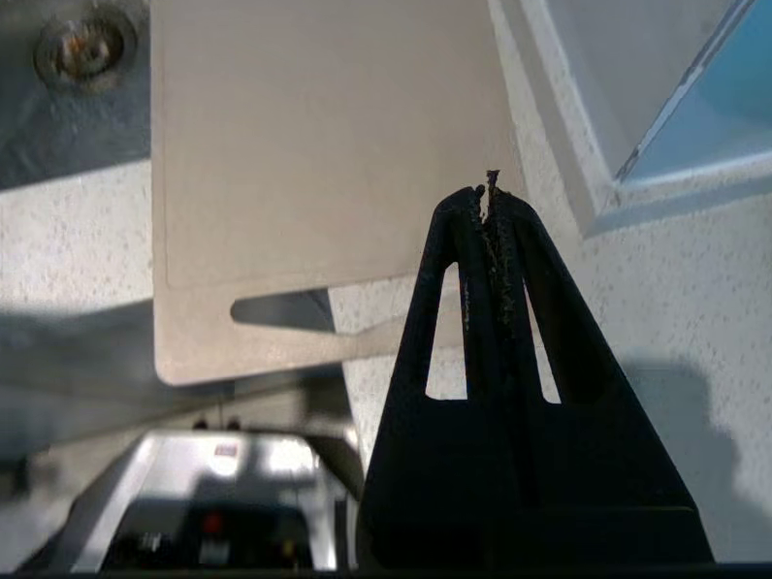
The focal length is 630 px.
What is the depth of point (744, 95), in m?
0.28
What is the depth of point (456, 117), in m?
0.43
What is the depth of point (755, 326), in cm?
38.9
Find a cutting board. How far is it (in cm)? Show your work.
Location: (332, 116)
Opposite edges: (153, 144), (508, 114)
Apparent size = sqrt((508 - 153)^2 + (144 - 114)^2) = 356 px
Actual size ≈ 24.7 cm
Depth = focal length * actual size / apparent size = 630 * 24.7 / 356 = 43.7 cm
